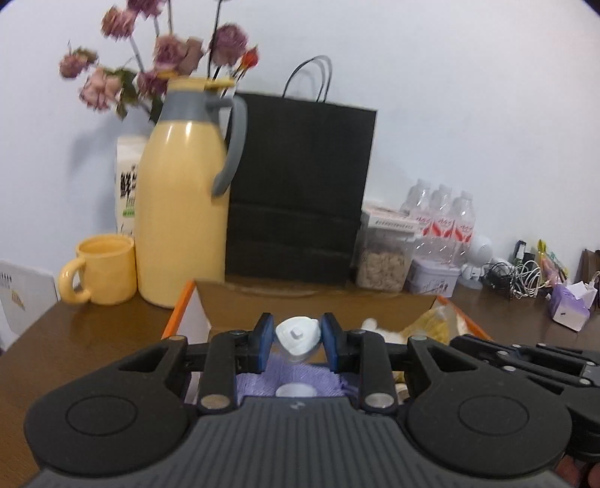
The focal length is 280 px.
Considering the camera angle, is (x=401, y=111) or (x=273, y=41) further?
(x=401, y=111)

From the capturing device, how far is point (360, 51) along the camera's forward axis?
48.8 cm

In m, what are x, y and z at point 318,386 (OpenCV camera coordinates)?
(0.016, 0.111, 0.210)

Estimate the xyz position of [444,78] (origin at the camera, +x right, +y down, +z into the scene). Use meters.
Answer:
(0.350, -0.413, 0.510)

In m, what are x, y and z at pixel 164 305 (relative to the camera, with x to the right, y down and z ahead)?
(-0.188, 0.076, 0.355)

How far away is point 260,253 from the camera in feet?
1.635

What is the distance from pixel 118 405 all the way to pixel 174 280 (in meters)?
0.324

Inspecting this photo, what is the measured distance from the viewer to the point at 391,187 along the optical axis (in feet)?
1.949

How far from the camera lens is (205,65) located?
392mm

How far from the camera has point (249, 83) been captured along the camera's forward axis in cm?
50.1

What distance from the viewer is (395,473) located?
3.6 centimetres

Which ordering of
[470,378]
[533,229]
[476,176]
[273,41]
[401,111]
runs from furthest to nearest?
[533,229], [476,176], [401,111], [273,41], [470,378]

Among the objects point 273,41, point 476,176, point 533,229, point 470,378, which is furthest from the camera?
point 533,229

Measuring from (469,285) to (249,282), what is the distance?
533mm

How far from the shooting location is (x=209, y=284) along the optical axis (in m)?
0.305

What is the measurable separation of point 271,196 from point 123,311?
30.4 centimetres

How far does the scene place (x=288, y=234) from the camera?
0.493 meters

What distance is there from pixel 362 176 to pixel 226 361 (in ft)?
1.434

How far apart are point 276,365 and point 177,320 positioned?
0.314 feet

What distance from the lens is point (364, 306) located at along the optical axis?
0.345 meters

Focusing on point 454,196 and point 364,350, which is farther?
point 454,196

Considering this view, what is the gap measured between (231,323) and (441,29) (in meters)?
0.783

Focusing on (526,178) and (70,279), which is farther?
(526,178)
